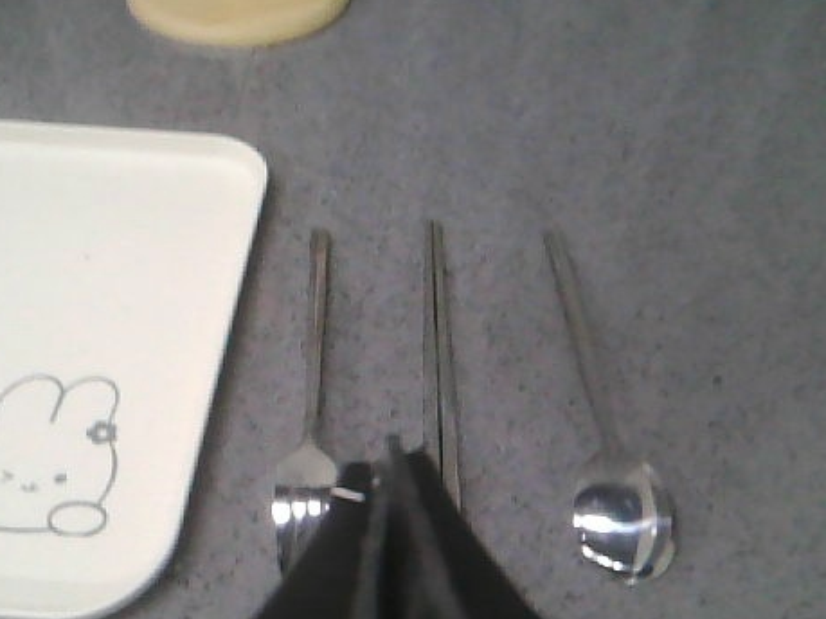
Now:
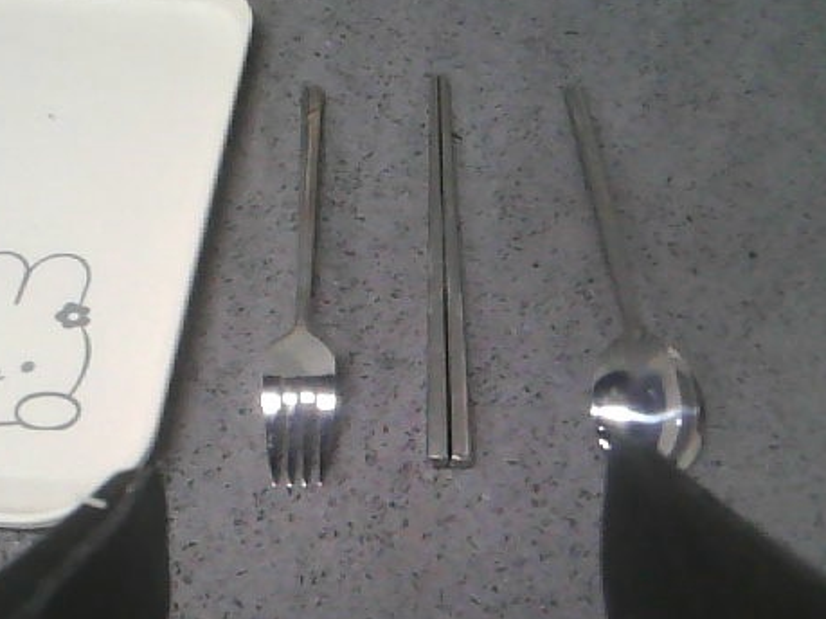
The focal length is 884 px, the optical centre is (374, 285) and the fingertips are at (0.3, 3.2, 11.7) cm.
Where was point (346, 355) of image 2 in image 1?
[349, 468]
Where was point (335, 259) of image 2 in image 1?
[339, 381]
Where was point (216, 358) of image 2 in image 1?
[232, 471]
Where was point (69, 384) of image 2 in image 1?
[97, 494]
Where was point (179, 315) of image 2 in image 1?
[198, 433]
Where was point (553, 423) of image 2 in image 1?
[539, 531]
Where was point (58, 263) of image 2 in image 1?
[90, 386]
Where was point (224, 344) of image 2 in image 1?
[238, 458]
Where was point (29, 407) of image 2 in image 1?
[61, 515]
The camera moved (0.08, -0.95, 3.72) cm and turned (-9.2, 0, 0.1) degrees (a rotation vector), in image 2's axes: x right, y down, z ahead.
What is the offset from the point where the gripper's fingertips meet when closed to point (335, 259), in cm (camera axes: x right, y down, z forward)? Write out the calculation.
In image 1: (339, 381)
Lens distortion: small
Without the rotation = (339, 381) rotated by (9.2, 0, -0.1) degrees = (339, 239)
Parallax in y = 239 − 259 = -20 px
Pixels from centre = 239 − 285 = -46 px
Depth = (focal length × move down − pixels from centre × move ahead) ÷ parallax = (884 × (-0.95) − (-46) × 3.72) ÷ (-20) = (-839.8 − (-171.12)) ÷ (-20) = -668.68 ÷ (-20) = 33.4 cm
Right of the camera = (x − centre x) × depth ÷ focal length = (335 − 374) × 33.4 ÷ 884 = -1.5 cm
Down from the camera = (y − centre y) × depth ÷ focal length = (259 − 285) × 33.4 ÷ 884 = -1.0 cm
From the fingertips = (right, down, depth) − fingertips = (-1.5, -1.0, 33.4) − (0.3, 3.2, 11.7) = (-1.8, -4.2, 21.7) cm
If I closed now, would that point be between the fingertips? no
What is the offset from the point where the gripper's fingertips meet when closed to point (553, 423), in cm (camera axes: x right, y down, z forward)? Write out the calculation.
In image 1: (539, 531)
Lens distortion: small
Without the rotation = (539, 531) rotated by (9.2, 0, -0.1) degrees = (534, 383)
Parallax in y = 383 − 423 = -40 px
Pixels from centre = 383 − 285 = 98 px
Depth = (focal length × move down − pixels from centre × move ahead) ÷ parallax = (884 × (-0.95) − 98 × 3.72) ÷ (-40) = (-839.8 − 364.56) ÷ (-40) = -1204.36 ÷ (-40) = 30.1 cm
Right of the camera = (x − centre x) × depth ÷ focal length = (553 − 374) × 30.1 ÷ 884 = 6.1 cm
Down from the camera = (y − centre y) × depth ÷ focal length = (423 − 285) × 30.1 ÷ 884 = 4.7 cm
From the fingertips = (right, down, depth) − fingertips = (6.1, 4.7, 30.1) − (0.3, 3.2, 11.7) = (5.8, 1.5, 18.4) cm
If I closed now, would that point be between the fingertips? no
